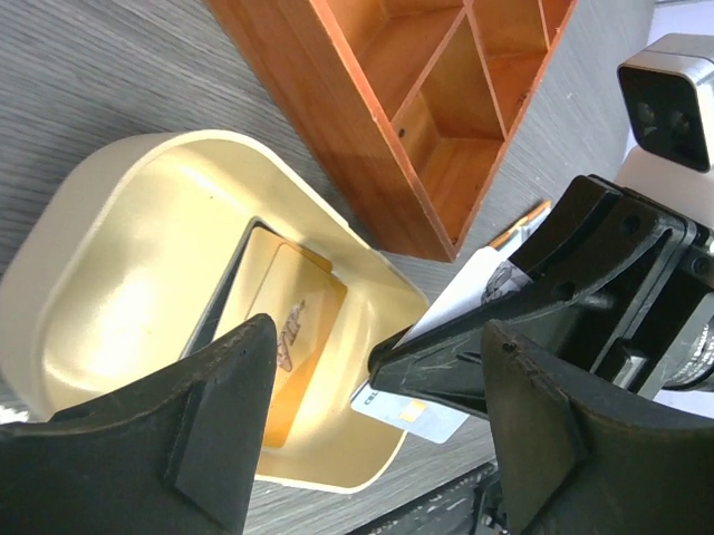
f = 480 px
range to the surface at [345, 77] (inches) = 6.8
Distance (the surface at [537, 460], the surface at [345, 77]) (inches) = 5.5
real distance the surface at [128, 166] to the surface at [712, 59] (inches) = 7.1
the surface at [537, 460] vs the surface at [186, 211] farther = surface at [186, 211]
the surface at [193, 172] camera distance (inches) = 7.0
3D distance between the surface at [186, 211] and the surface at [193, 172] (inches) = 0.6
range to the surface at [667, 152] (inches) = 7.1
